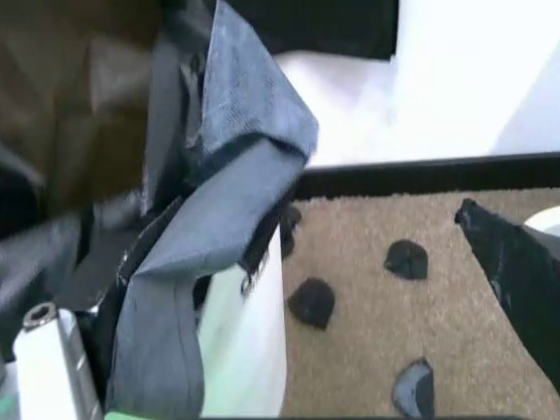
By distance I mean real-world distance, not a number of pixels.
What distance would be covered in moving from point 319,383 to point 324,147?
28.7 centimetres

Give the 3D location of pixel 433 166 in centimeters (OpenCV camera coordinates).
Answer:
(26.7, -5.7, 55.4)

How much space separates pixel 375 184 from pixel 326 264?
156 millimetres

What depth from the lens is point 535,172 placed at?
0.539 meters

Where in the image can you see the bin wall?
(240, 348)

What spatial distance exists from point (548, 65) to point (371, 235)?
1.048ft

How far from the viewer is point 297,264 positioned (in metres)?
0.521

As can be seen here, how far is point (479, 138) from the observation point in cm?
52.6

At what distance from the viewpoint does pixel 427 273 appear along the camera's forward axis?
18.87 inches

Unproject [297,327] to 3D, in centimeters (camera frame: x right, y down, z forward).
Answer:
(2.4, 12.3, 45.5)

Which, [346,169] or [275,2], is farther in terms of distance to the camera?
[346,169]

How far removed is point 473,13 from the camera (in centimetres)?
43.4

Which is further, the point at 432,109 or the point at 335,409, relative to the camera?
the point at 432,109

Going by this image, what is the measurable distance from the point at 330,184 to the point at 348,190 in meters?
0.034

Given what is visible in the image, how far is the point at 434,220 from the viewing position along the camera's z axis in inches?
21.17

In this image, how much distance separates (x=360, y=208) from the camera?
57.7cm

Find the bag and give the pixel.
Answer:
[201, 220]

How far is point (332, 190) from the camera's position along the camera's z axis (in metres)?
0.593
